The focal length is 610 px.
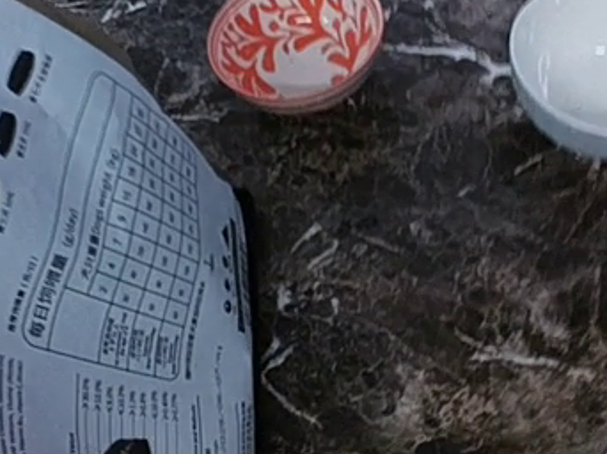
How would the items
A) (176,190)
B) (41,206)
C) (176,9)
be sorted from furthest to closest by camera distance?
(176,9), (176,190), (41,206)

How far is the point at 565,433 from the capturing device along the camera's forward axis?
289 millimetres

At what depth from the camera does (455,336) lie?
0.33m

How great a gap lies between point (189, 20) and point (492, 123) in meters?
0.26

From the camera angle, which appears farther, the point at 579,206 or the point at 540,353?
the point at 579,206

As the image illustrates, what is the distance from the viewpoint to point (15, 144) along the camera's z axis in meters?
0.20

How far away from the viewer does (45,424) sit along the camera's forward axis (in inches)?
7.34

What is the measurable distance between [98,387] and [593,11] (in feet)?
1.12

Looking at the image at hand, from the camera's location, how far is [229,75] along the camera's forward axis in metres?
0.38

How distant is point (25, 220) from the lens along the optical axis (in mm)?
198

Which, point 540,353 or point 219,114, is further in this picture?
point 219,114

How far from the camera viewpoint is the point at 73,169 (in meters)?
0.22

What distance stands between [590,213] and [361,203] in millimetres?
140

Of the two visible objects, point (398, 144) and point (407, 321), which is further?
point (398, 144)

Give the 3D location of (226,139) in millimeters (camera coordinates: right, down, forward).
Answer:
(-53, -60, 413)

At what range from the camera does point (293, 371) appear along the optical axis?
335 mm

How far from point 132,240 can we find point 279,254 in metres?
0.14

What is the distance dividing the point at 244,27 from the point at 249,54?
0.062 ft

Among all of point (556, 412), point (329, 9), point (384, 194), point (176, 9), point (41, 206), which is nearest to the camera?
point (41, 206)

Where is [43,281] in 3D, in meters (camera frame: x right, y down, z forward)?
(-0.091, 0.020, 0.201)

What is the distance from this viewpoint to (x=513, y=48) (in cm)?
31.9

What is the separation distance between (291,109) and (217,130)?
0.08 meters

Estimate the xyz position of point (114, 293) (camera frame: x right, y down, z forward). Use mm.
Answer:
(-73, 27, 227)
